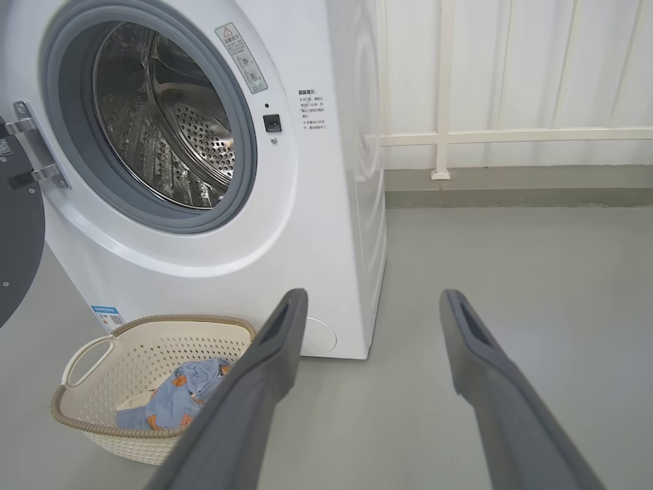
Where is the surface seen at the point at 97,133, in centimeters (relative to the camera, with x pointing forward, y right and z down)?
(58.1, -37.3, -18.2)

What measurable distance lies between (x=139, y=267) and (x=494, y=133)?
1082 millimetres

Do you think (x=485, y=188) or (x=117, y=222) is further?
(x=485, y=188)

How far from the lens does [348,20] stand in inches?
16.62

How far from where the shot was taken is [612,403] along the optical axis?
0.484m

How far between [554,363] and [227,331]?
587 mm

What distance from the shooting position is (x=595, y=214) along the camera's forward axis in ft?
3.275

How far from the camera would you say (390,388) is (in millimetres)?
585

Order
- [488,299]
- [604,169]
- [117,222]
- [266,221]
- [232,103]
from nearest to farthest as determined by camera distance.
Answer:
[232,103] < [266,221] < [117,222] < [488,299] < [604,169]

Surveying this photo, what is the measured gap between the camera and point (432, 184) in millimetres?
1194

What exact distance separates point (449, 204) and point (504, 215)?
0.189m

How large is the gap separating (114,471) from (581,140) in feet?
5.173

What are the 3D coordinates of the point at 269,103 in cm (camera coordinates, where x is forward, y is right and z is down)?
(42.9, -7.1, -17.5)

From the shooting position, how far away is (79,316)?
909mm

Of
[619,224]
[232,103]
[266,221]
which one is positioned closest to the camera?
[232,103]

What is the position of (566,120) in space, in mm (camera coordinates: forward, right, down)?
(1044, 798, -418)

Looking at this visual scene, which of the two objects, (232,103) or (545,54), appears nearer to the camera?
(232,103)

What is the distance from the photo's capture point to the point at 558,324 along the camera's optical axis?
642 millimetres

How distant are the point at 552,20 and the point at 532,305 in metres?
0.866

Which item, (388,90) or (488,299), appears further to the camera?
(388,90)

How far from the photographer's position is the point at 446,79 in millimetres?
1037

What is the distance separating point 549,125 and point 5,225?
1.384m

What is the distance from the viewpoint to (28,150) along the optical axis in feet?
1.732
